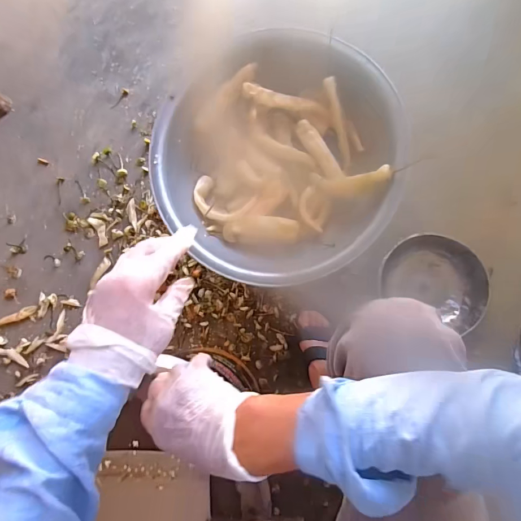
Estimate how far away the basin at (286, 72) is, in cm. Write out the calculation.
Edge pixels: (149, 156), (407, 156)
Physical size: about 38.1 cm
Size in the image = 407 - 149 = 258 px
Focal length: about 350 px
Depth = focal length * physical size / size in the image = 350 * 38.1 / 258 = 51.7 cm
